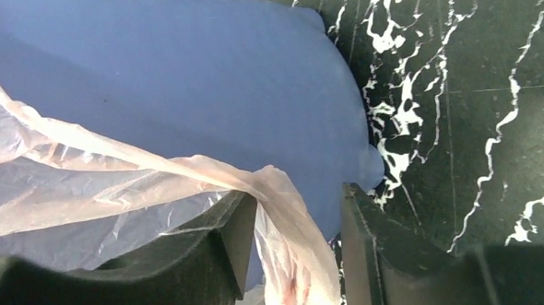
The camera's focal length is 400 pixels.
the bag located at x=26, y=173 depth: 142 millimeters
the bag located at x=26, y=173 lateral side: Left
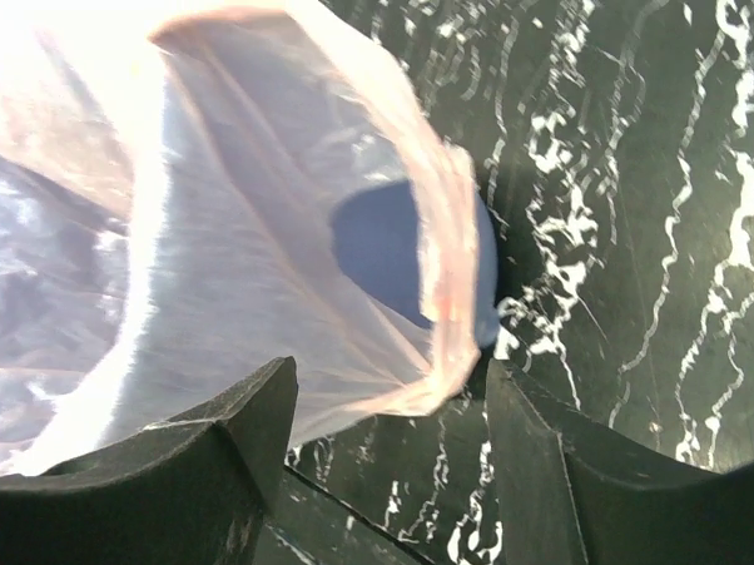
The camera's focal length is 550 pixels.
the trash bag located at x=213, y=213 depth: 175 millimeters
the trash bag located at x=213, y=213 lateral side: Left
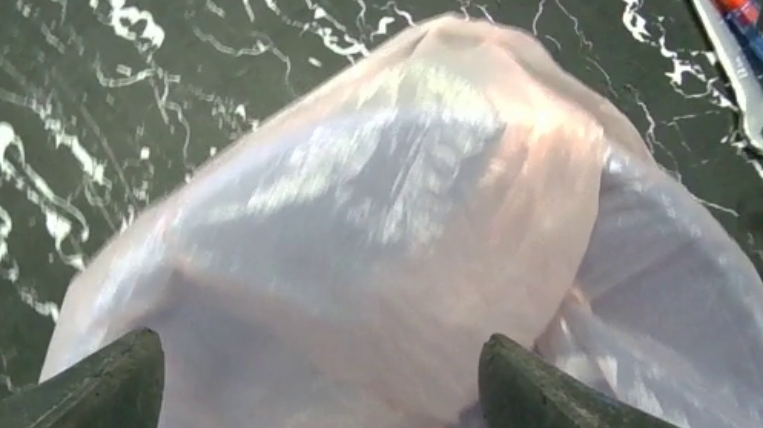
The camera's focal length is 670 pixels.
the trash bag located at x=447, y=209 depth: 214 millimeters
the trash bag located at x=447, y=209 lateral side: Right
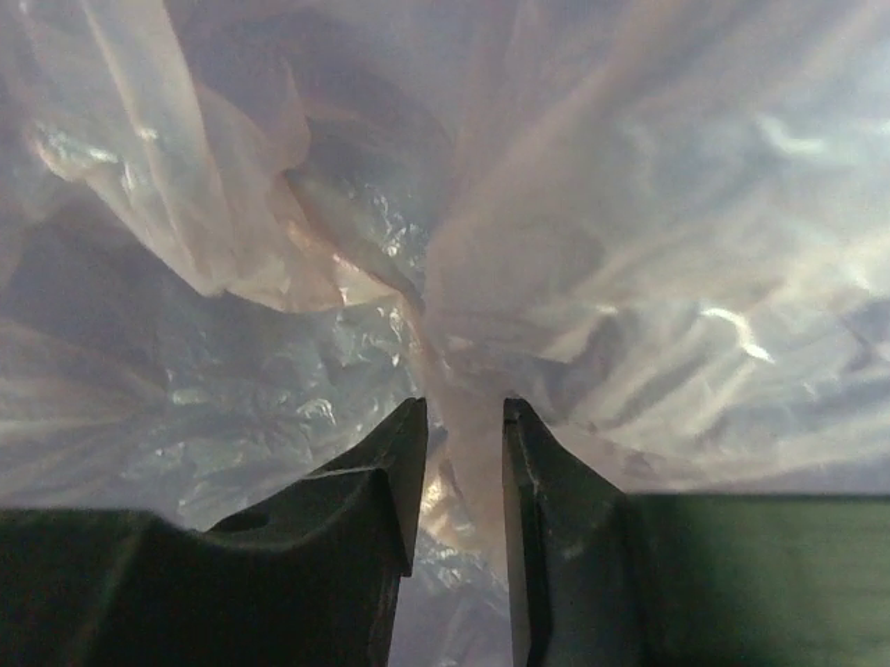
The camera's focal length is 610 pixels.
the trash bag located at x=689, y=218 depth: 164 millimeters
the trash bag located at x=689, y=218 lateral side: Right
